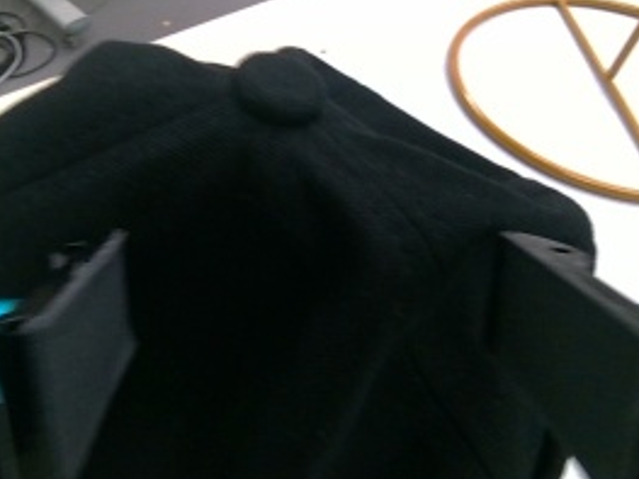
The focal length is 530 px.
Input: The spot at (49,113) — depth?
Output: ~95 mm
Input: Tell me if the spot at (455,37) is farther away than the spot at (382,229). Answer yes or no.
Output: yes
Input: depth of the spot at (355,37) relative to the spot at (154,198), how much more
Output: ~202 mm
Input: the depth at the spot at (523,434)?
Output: ~106 mm
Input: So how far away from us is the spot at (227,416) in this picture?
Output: ~102 mm
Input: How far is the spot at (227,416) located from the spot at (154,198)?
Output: ~45 mm
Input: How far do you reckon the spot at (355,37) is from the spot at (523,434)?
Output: ~241 mm
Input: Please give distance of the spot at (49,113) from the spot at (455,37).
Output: ~248 mm
